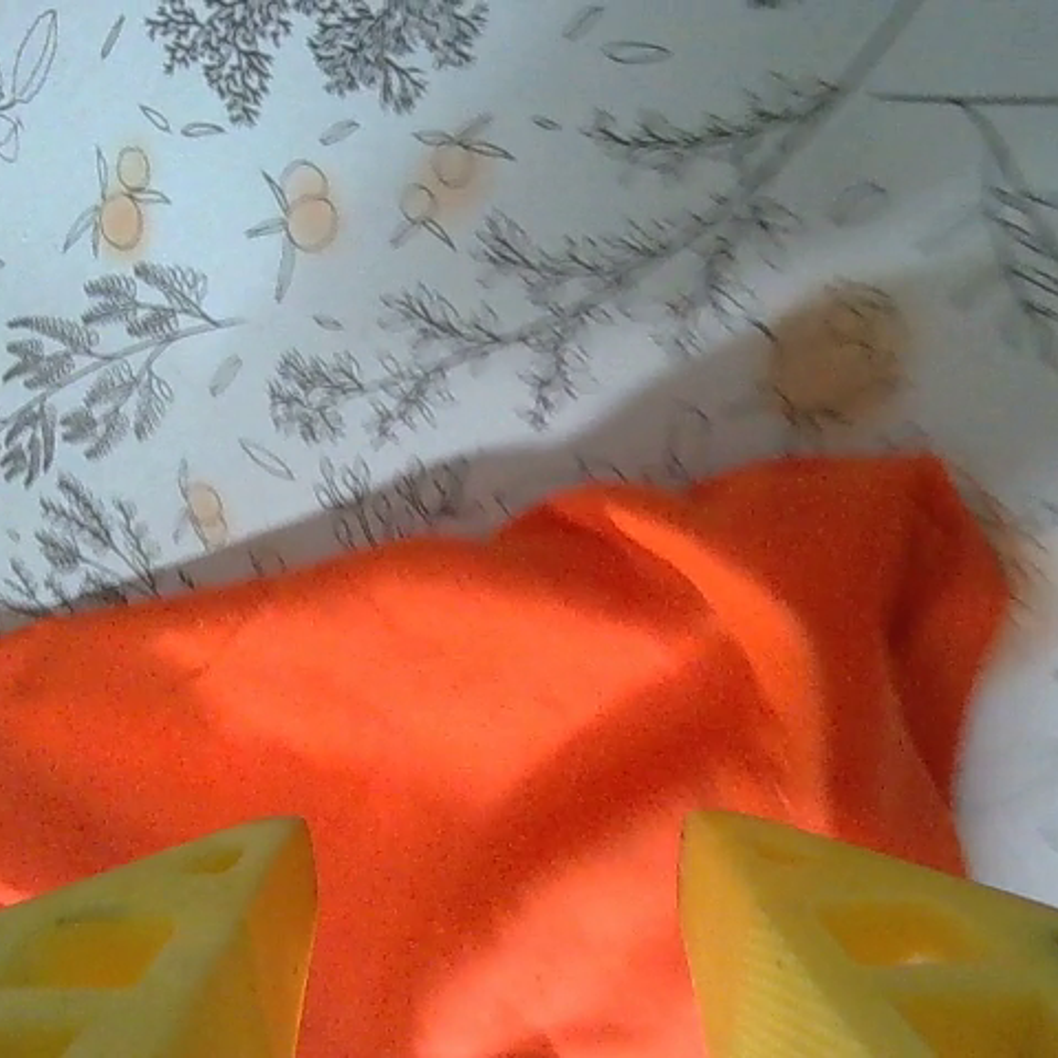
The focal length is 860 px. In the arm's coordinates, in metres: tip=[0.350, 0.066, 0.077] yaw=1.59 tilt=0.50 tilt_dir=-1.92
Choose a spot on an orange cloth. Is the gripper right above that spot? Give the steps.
Orange cloth: at (492, 721)
Going straight down, the gripper lands at: (624, 693)
Gap right in the image ≈ -0.024 m
Gap up in the image ≈ -0.012 m
Image right, in the arm's axes = (cos(yaw), sin(yaw)) = (cos(1.59), sin(1.59)) = (-0.019, 1.000)
Image up, in the arm's axes = (-sin(yaw), cos(yaw)) = (-1.000, -0.019)
Move = gap right * image right + gap up * image up = -0.024 * (-0.019, 1.000) + (-0.012) * (-1.000, -0.019) = (0.012, -0.024) m
New position = tip + move = (0.350, 0.066) + (0.012, -0.024) = (0.362, 0.042) m
Length of the move = sqrt(0.012^2 + (-0.024)^2) = 0.027 m
Lined up (within 0.02 m)? 0.027 >= 0.02, so no
